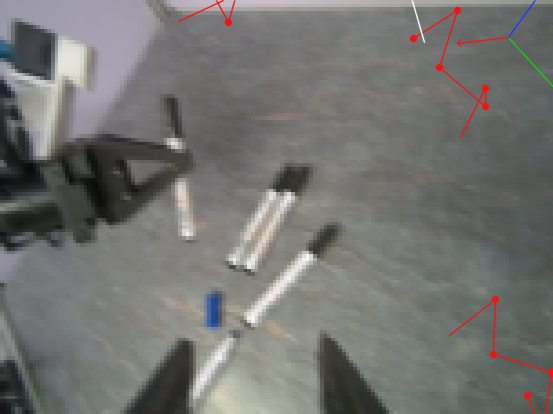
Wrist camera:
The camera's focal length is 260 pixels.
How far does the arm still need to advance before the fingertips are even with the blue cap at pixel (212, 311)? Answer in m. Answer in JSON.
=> {"value_m": 0.162}
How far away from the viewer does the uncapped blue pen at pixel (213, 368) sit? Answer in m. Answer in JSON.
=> {"value_m": 0.286}
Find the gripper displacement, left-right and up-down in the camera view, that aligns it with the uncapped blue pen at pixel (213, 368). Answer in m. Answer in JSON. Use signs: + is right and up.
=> {"right_m": -0.044, "up_m": -0.191}
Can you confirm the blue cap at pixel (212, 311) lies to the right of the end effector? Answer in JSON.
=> {"value": false}
